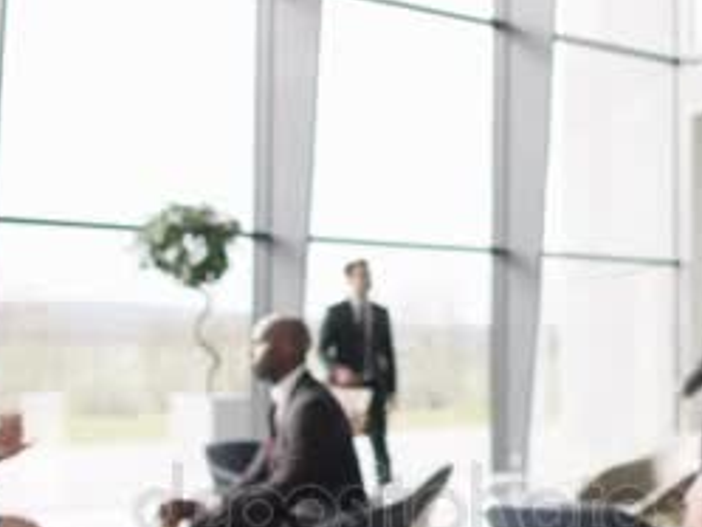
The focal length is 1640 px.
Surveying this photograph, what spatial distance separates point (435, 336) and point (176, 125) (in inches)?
96.7

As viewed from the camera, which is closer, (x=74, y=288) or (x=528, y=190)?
(x=74, y=288)

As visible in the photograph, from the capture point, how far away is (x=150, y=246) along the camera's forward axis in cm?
874

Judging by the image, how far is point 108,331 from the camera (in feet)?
30.5

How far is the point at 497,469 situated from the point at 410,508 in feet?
18.1

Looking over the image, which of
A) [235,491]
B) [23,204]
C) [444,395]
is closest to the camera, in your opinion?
[235,491]

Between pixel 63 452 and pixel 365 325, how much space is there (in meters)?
1.83

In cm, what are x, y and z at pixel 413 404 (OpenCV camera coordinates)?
(40, 90, 1044)

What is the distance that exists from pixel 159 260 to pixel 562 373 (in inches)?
210

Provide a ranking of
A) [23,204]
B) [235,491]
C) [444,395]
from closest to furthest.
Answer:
1. [235,491]
2. [23,204]
3. [444,395]

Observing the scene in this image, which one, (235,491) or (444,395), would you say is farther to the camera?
(444,395)

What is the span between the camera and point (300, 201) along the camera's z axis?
9.81 meters

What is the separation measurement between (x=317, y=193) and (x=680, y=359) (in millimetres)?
4645

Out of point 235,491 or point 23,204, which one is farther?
point 23,204

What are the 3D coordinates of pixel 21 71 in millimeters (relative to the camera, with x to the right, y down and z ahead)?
(-1726, -1002, 8733)

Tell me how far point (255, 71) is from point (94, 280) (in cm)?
177

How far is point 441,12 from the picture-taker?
10877 mm

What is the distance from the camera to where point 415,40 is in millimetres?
10734

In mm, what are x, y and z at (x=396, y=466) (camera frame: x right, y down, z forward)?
(289, 1301, 10490)

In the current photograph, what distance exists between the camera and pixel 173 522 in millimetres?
5855

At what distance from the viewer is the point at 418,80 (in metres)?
10.8

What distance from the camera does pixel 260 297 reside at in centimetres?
980

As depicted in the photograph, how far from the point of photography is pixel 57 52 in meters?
8.90
